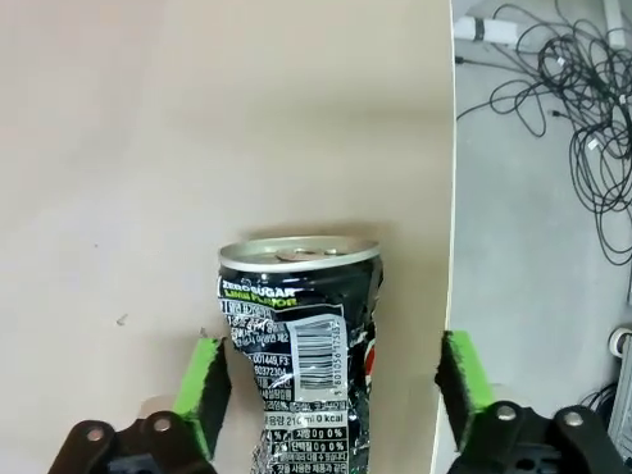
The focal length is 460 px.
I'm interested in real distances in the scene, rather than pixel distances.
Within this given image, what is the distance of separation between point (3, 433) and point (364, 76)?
23.4 centimetres

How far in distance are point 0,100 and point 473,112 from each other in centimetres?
105.6

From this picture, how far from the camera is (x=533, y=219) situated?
108.1 centimetres

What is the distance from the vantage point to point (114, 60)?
0.523ft

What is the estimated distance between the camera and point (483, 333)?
1099 millimetres

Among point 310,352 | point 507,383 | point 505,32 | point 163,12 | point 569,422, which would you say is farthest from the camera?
point 507,383

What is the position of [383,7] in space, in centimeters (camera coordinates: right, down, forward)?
(2.6, -9.0, 16.3)

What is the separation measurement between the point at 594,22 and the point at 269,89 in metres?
1.317

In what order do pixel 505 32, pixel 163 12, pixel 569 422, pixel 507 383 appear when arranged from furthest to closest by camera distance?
pixel 507 383 > pixel 505 32 > pixel 163 12 > pixel 569 422

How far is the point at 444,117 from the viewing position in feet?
0.554

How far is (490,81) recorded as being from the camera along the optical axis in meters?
1.041

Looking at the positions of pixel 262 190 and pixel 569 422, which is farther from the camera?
pixel 262 190

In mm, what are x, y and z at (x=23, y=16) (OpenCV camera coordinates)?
(-127, -94, 154)

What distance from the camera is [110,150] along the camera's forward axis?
6.43 inches

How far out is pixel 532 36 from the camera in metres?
1.037

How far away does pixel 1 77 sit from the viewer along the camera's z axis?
0.156 meters

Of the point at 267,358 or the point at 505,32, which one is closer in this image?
the point at 267,358

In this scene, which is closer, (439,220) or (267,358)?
(267,358)

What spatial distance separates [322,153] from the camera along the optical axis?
16.8cm

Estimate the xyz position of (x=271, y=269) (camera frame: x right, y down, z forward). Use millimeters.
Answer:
(-12, 9, 125)

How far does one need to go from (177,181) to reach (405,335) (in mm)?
106

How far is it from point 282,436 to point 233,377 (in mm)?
45
